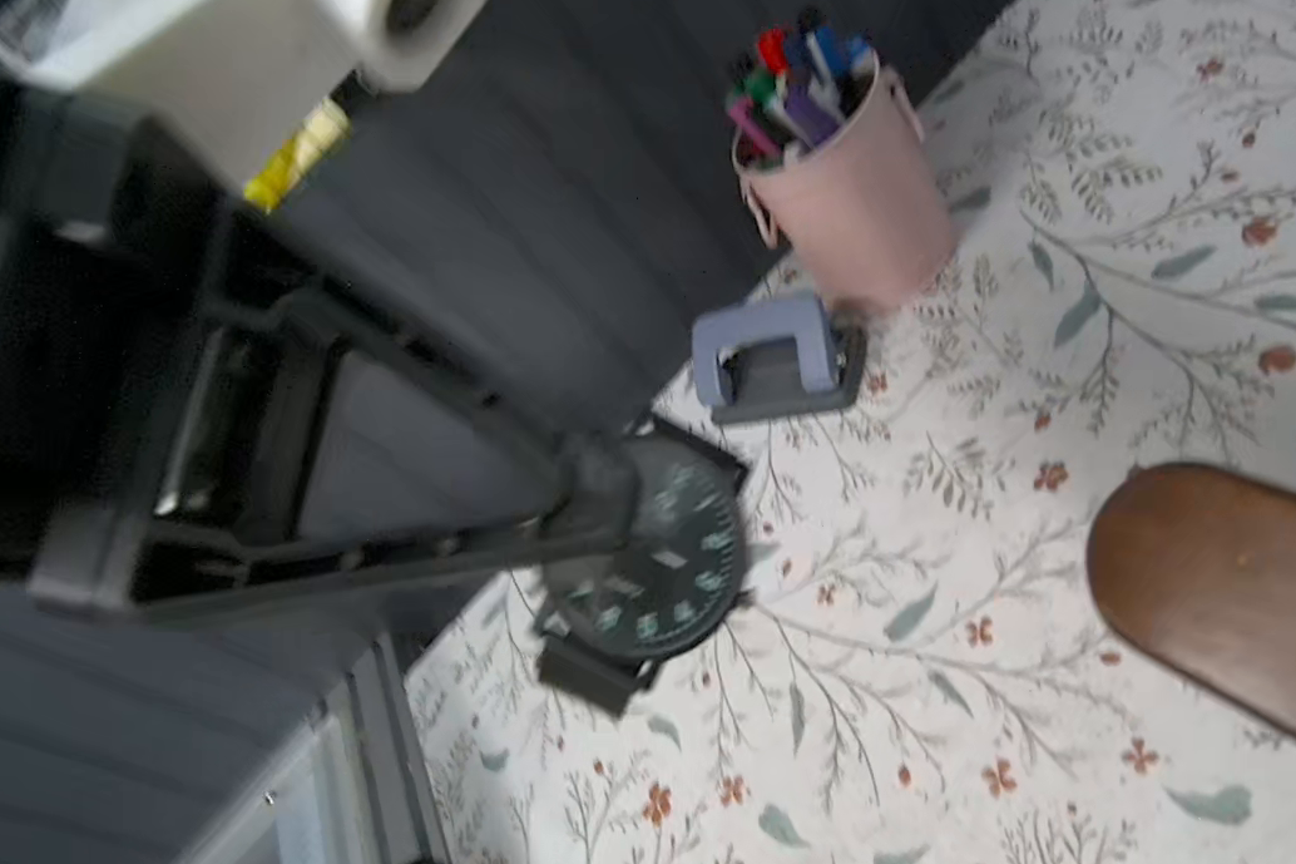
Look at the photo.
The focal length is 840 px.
Query: In this photo, which way must the pink cup seen at 855,205 travel vertically to reach the grey hole punch seen at 781,361: up or down?
Result: down
Query: Would the pink cup seen at 855,205 need to be nudged right or left to be horizontally centred in the image?
Result: left
